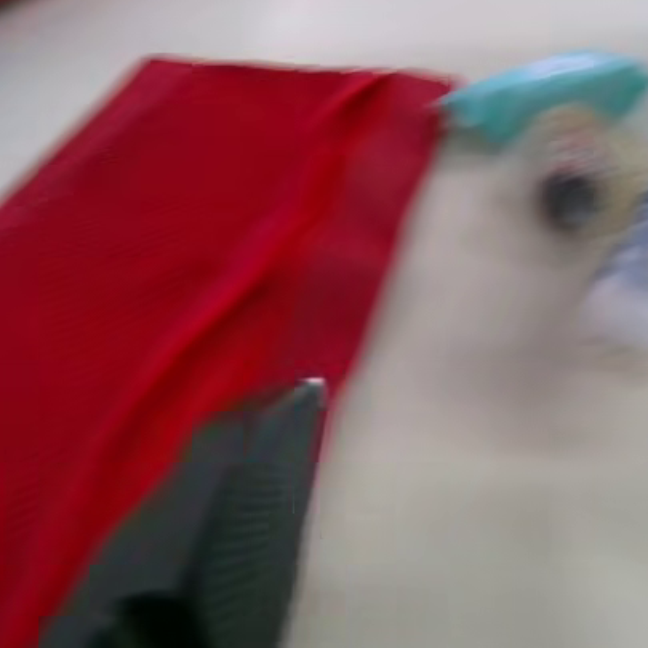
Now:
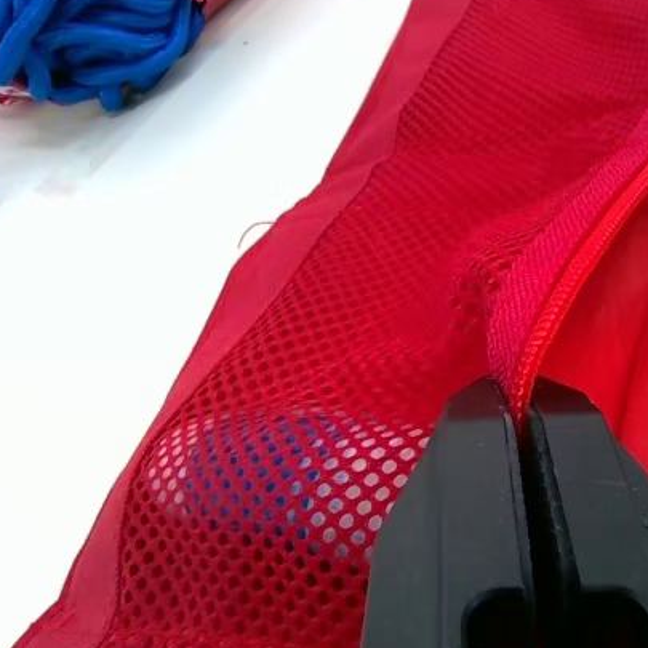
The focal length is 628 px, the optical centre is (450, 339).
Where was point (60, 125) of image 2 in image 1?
out of view
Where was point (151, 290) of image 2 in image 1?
out of view
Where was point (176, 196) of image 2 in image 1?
out of view
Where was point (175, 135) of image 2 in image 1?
out of view
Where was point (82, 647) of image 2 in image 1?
out of view
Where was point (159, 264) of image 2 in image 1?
out of view
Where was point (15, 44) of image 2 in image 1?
out of view
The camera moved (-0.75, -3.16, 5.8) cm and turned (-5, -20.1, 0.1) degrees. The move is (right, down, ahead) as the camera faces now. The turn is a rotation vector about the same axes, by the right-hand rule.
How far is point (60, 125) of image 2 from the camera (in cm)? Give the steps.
Match in image 1: out of view, so can't triangulate
Estimated depth: about 34.6 cm
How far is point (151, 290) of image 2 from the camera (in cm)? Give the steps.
Match in image 1: out of view, so can't triangulate
Estimated depth: about 21.7 cm
